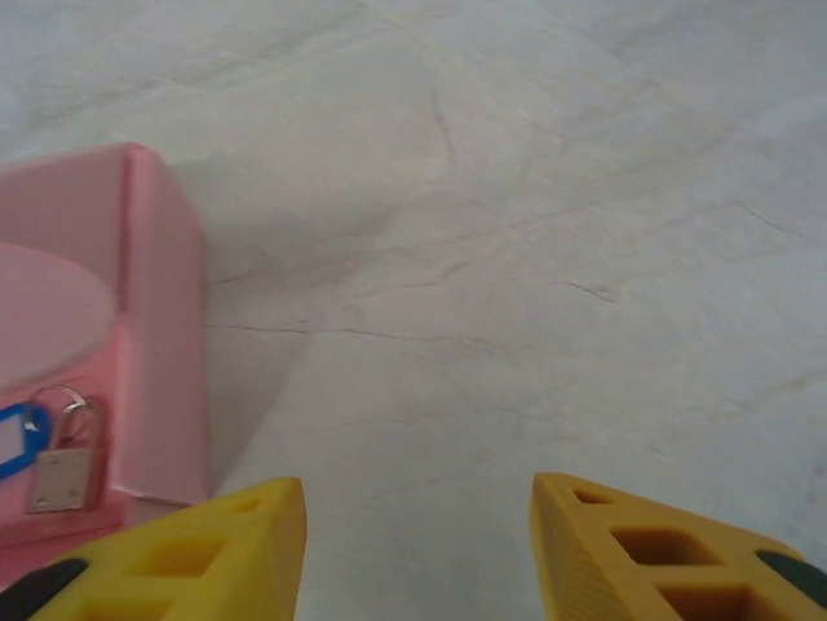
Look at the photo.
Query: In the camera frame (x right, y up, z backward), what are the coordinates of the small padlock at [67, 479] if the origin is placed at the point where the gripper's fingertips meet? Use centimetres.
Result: [-10.2, -1.4, -5.5]
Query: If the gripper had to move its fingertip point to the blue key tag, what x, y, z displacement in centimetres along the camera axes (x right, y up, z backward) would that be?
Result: [-12.2, 0.1, -6.5]
